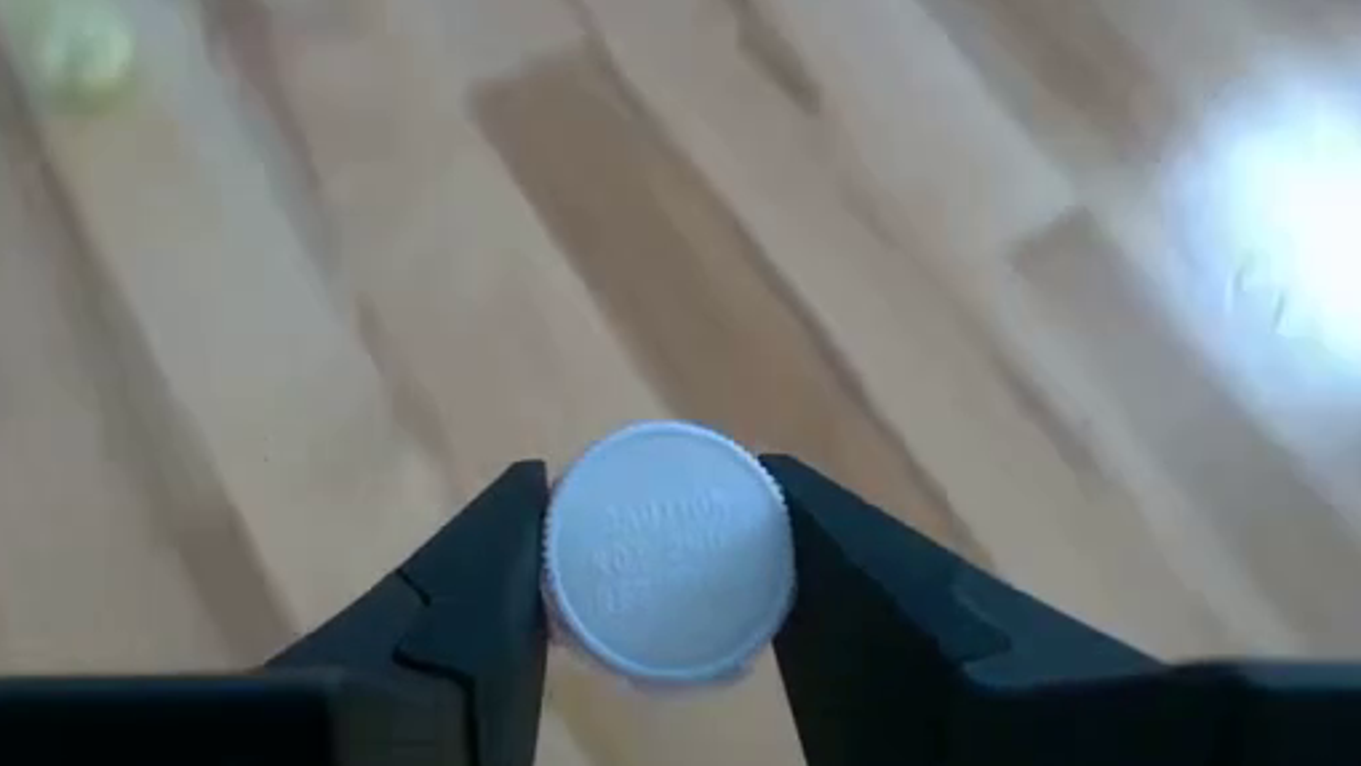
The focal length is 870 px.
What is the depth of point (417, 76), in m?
0.212
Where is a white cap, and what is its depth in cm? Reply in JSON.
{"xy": [665, 519], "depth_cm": 8.9}
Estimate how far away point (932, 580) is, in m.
0.072
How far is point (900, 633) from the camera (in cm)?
6.6
